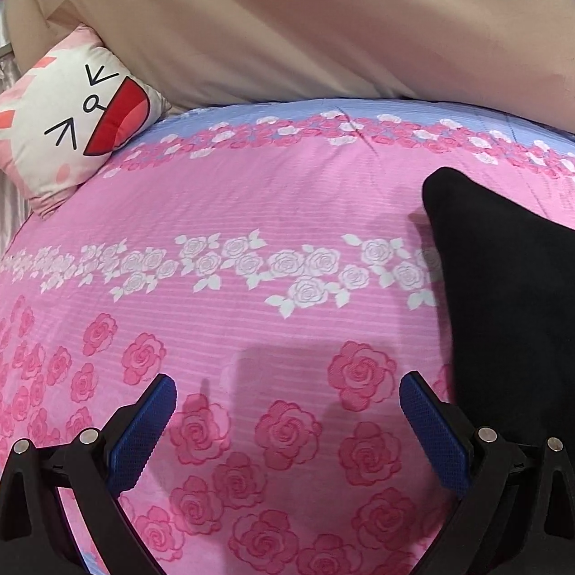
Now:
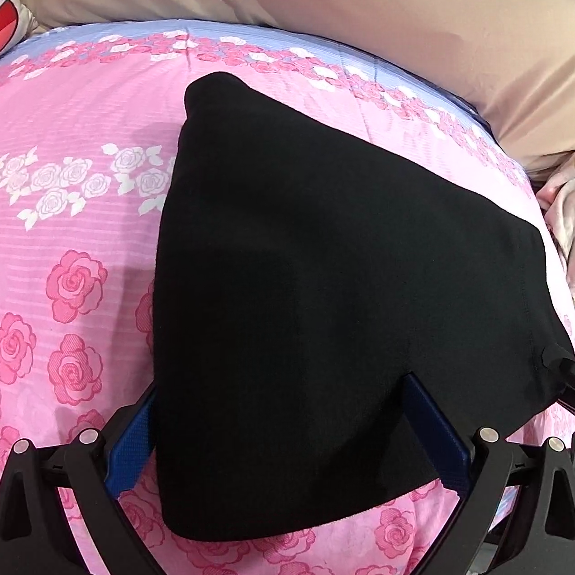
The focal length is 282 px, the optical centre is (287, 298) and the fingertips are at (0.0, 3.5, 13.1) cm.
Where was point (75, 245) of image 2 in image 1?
[353, 336]
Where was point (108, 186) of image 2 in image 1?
[368, 278]
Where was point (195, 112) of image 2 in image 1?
[443, 211]
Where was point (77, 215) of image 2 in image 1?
[344, 306]
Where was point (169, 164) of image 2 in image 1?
[417, 257]
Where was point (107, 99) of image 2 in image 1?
[315, 186]
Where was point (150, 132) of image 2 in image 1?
[384, 223]
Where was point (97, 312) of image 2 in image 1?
[391, 400]
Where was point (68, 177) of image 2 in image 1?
[317, 266]
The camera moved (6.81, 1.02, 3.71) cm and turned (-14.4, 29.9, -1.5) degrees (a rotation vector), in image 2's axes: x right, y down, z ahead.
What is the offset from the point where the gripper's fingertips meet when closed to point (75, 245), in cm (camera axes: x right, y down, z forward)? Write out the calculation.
Same point in image 1: (353, 336)
Lens distortion: too large to triangulate
Depth: about 11.7 cm
Right of the camera: about -11.4 cm
Down from the camera: about -2.9 cm
Offset = (right, down, depth) - fingertips = (-11.4, -2.9, 11.7) - (0.0, 3.5, 13.1) = (-11.4, -6.4, -1.4) cm
Between the fingers? no
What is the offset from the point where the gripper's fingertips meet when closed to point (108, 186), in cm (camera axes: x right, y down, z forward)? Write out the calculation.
Same point in image 1: (368, 278)
Lens distortion: too large to triangulate
Depth: about 13.6 cm
Right of the camera: about -10.9 cm
Down from the camera: about -6.9 cm
Offset = (right, down, depth) - fingertips = (-10.9, -6.9, 13.6) - (0.0, 3.5, 13.1) = (-10.9, -10.4, 0.5) cm
Between the fingers? no
